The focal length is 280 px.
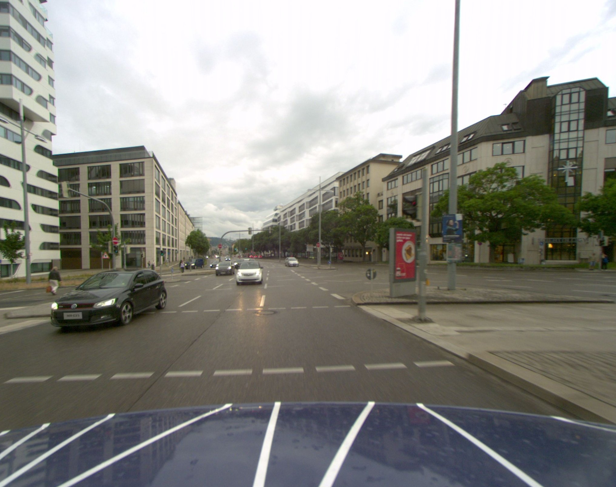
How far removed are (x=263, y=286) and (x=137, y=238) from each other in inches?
2458

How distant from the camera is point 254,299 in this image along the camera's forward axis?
11.6 meters

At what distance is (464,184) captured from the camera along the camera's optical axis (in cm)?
3909

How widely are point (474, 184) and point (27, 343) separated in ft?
139

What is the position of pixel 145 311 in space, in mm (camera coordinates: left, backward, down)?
(4908, -7644, 2033)

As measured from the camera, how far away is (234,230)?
40223 millimetres

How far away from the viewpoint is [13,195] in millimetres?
36974

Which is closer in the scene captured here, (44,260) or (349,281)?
(349,281)

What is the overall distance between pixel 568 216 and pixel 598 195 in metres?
4.87

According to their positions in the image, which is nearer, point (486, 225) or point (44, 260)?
point (486, 225)

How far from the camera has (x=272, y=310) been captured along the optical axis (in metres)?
8.76

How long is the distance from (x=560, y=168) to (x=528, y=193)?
6436 millimetres

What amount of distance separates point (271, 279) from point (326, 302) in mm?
12818

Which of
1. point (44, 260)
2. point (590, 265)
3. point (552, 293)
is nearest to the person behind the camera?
point (552, 293)

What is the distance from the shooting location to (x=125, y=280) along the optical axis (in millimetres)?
8675

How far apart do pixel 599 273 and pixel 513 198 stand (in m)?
15.1

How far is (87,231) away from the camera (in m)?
54.9

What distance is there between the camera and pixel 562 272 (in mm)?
26362

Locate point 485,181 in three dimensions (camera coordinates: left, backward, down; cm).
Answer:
(-2191, -3851, -758)

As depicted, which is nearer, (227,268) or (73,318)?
(73,318)

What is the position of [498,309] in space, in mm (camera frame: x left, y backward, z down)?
(-5617, -8887, 2024)

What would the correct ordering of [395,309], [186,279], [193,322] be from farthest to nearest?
[186,279] > [395,309] > [193,322]

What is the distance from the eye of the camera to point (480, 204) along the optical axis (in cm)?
3264
